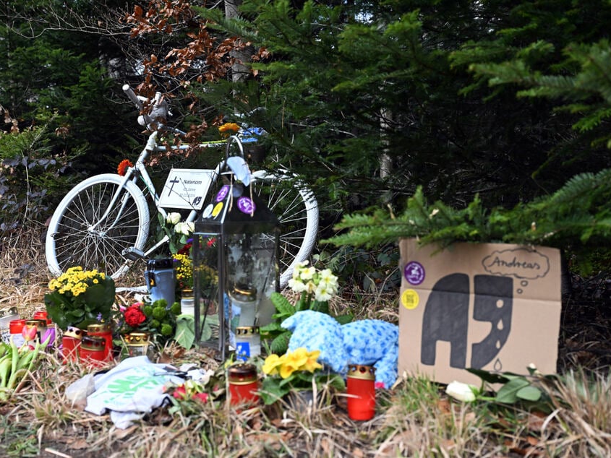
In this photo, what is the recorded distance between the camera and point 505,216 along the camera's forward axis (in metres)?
1.70

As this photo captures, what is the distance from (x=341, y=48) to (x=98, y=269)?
3040 mm

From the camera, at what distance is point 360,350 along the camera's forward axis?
204cm

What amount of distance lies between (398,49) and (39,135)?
11.7 ft

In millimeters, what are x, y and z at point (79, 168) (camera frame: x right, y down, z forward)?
(-2117, -567, 5270)

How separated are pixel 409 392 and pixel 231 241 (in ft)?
3.12

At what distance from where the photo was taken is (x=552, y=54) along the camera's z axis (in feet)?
6.49

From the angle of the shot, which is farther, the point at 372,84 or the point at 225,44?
the point at 225,44

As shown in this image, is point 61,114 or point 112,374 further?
point 61,114

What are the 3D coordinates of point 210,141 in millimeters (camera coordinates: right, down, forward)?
(-666, -617, 3950)

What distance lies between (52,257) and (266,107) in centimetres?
226

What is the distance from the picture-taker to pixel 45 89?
16.4 ft

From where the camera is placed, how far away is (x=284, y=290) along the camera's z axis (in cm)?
334

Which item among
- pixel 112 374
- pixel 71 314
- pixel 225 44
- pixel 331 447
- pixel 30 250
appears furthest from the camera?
pixel 30 250

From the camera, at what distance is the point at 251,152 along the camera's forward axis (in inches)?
109

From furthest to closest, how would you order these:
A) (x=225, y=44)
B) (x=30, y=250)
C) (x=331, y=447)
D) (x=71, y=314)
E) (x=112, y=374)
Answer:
(x=30, y=250)
(x=225, y=44)
(x=71, y=314)
(x=112, y=374)
(x=331, y=447)

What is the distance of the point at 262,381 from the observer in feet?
6.56

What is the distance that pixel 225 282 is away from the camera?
7.54ft

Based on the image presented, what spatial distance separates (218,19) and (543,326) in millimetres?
1691

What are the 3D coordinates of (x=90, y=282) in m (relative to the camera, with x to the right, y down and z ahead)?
(-0.99, 0.25, 2.58)

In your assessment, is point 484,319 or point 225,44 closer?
point 484,319

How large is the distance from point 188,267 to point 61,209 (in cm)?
149

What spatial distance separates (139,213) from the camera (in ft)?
12.7
